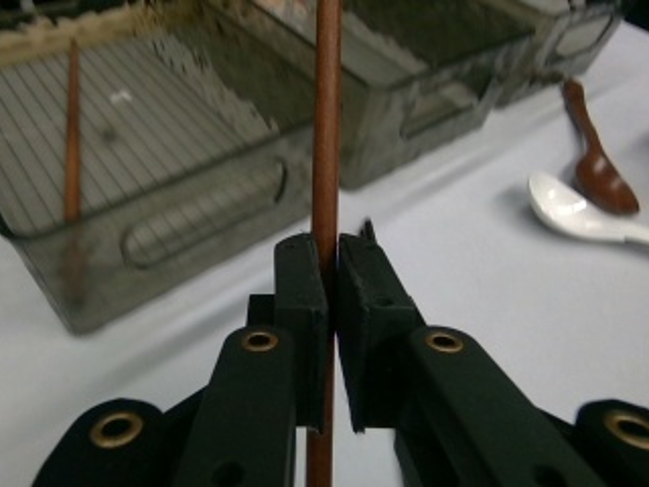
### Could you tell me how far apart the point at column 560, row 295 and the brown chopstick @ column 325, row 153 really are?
~0.211 m

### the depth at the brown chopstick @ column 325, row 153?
~0.113 m

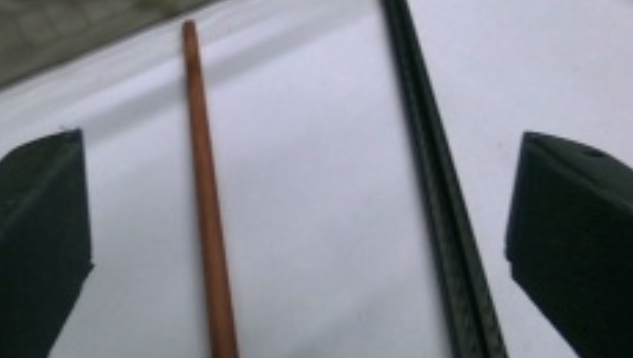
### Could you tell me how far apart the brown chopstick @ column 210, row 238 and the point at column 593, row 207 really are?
~0.100 m

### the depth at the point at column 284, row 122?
~0.186 m

